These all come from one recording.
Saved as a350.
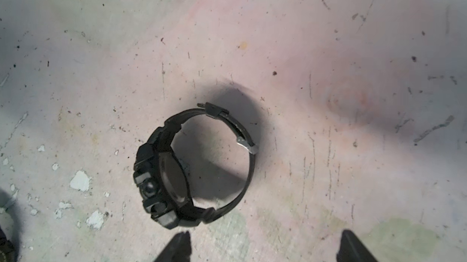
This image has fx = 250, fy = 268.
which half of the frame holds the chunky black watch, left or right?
left
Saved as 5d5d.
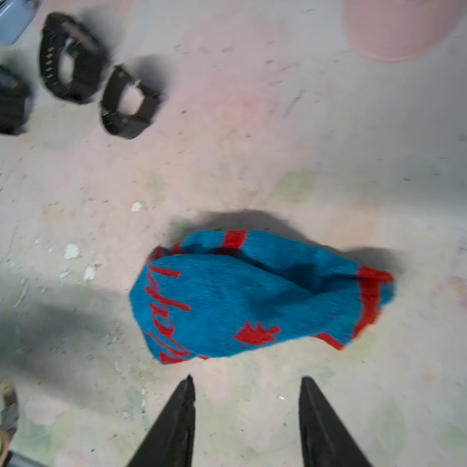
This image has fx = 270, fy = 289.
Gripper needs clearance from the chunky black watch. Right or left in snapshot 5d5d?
right
